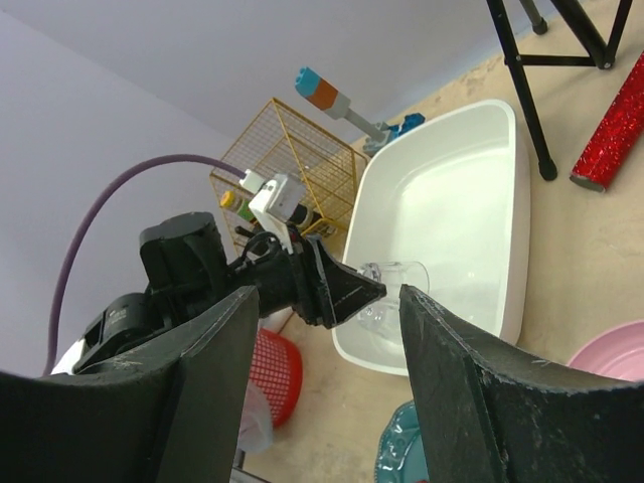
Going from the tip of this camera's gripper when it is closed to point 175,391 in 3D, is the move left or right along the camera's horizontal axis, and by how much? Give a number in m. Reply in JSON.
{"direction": "left", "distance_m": 0.027}

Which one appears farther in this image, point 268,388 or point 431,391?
point 268,388

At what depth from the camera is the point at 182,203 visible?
0.90 meters

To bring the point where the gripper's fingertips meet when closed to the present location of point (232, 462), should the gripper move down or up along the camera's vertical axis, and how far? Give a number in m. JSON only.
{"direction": "down", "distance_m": 0.044}

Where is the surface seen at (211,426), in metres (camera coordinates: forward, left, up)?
(0.095, 0.029, -0.043)

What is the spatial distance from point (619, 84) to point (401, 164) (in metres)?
0.30

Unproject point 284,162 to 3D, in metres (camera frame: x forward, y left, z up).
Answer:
(1.049, 0.121, 0.225)

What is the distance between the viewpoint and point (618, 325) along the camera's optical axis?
352mm

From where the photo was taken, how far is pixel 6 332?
2.156 ft

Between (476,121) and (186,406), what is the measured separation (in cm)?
55.2

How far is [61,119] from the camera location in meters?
0.78

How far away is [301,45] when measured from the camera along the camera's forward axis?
73.6 cm

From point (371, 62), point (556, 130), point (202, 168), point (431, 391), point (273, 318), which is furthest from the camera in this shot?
point (202, 168)

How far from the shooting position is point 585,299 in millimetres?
406

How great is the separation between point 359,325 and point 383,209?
7.94 inches

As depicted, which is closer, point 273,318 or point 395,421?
point 395,421

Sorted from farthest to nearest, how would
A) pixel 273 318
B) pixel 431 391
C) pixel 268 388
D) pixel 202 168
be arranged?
pixel 202 168, pixel 273 318, pixel 268 388, pixel 431 391

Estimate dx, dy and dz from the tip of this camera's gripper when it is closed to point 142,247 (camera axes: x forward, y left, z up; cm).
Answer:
(18.0, 15.5, 1.8)

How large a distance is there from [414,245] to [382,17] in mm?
384

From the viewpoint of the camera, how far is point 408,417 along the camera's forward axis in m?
0.50

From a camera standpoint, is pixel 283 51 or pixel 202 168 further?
pixel 202 168

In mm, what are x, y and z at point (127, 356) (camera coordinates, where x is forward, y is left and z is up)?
(83, 43, -23)

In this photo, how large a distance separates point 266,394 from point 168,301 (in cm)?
37.5

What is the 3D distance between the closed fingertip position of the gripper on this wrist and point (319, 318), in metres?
0.26

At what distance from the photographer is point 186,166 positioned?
0.93 meters

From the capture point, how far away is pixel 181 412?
7.6 cm

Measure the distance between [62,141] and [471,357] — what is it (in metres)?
0.92
